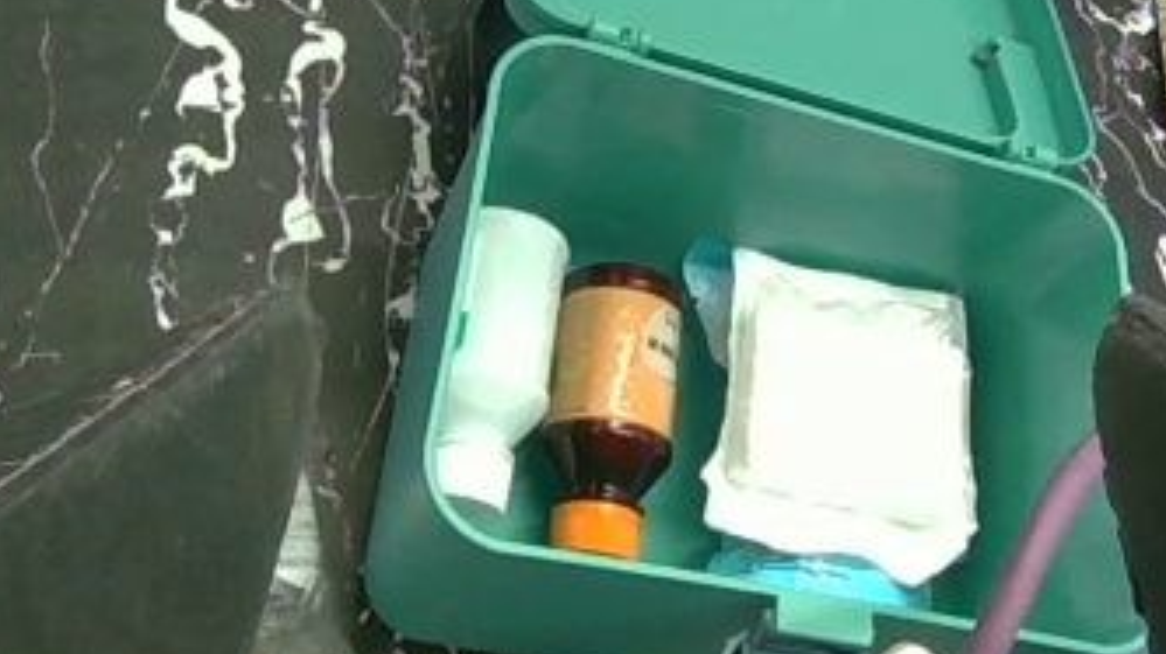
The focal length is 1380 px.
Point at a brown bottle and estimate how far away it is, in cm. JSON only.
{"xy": [611, 389], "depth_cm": 44.5}
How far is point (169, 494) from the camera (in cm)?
11.1
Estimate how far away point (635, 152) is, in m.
0.45
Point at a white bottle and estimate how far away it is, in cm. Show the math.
Position in the image: (495, 337)
Endpoints: (476, 501), (525, 211)
Size in pixels = sqrt((525 - 476)^2 + (501 - 211)^2) = 294 px
Real size: about 9.7 cm
Distance = focal length * real size / size in pixels = 1380 * 9.7 / 294 = 45.5 cm
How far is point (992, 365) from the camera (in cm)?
50.3
